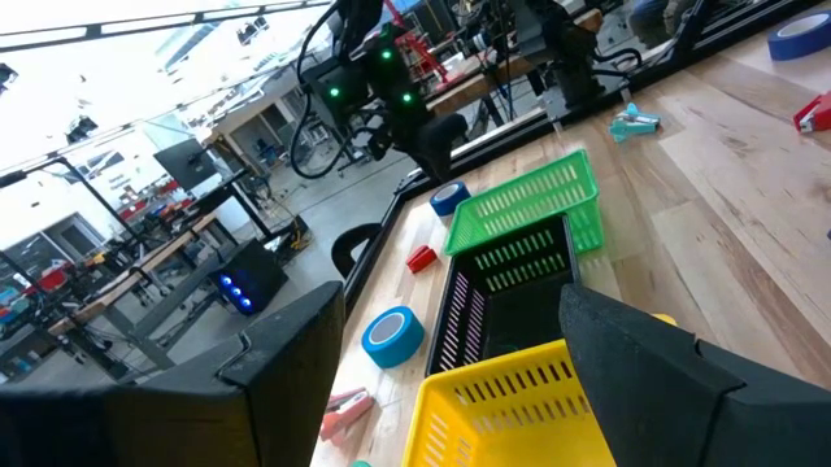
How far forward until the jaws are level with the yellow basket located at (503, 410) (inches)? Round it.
In the gripper's forward direction, the gap from the tips to the yellow basket located at (503, 410) measures 5 inches.
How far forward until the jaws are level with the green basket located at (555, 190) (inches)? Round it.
In the gripper's forward direction, the gap from the tips to the green basket located at (555, 190) measures 14 inches.
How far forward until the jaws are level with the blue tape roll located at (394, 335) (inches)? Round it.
In the gripper's forward direction, the gap from the tips to the blue tape roll located at (394, 335) measures 10 inches.
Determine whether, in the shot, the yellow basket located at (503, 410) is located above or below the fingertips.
In the shot, the yellow basket located at (503, 410) is below the fingertips.
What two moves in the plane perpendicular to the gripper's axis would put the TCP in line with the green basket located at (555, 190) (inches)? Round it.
To line the gripper up with the green basket located at (555, 190) in its own frame, it should move 5 inches right and 2 inches down.
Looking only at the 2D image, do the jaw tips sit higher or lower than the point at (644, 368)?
In the 2D image, the jaw tips appear higher than the point at (644, 368).
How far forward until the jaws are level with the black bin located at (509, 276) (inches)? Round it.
In the gripper's forward direction, the gap from the tips to the black bin located at (509, 276) measures 11 inches.
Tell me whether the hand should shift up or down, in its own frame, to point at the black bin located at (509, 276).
In the gripper frame, the vertical direction toward the black bin located at (509, 276) is down.
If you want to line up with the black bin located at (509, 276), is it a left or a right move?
Relative to the end effector, the black bin located at (509, 276) falls on the right.
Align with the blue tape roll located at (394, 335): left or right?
The lateral correction needed for the blue tape roll located at (394, 335) is to the left.
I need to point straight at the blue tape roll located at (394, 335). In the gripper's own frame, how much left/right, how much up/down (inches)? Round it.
Aligning the claw with the blue tape roll located at (394, 335) in the gripper's frame takes 1 inch left and 7 inches down.
